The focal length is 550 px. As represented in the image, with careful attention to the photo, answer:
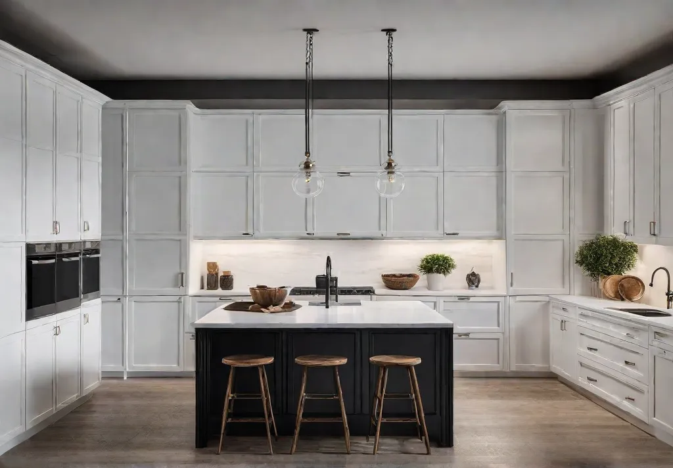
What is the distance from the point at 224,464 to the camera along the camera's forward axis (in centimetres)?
344

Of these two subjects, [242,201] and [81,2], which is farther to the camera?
[242,201]

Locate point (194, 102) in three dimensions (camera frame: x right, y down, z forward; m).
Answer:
(-1.51, -1.39, 5.89)

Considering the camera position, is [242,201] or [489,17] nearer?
[489,17]

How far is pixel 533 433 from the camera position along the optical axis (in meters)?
4.01

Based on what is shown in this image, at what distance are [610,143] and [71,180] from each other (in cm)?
487

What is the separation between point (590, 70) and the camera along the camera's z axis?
542cm

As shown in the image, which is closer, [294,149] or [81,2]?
[81,2]

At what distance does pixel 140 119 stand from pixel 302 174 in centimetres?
248

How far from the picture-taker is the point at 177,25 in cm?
422

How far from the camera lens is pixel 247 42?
15.1ft

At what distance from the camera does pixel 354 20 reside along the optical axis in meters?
4.11

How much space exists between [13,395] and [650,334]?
4.38 meters

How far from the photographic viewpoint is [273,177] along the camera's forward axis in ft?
18.8

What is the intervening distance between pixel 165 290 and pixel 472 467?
11.3 feet

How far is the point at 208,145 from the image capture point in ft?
18.8

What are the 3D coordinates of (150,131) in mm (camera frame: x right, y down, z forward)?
(-1871, -1033, 5574)

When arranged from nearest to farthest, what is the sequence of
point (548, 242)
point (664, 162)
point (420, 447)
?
point (420, 447)
point (664, 162)
point (548, 242)

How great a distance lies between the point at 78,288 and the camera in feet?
15.1

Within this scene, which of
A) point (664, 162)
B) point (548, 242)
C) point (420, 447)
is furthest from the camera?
point (548, 242)

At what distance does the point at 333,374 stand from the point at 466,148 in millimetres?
3011

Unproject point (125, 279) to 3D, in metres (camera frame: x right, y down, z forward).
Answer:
(-2.11, 0.46, 5.55)

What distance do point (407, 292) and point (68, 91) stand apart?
3.58 metres
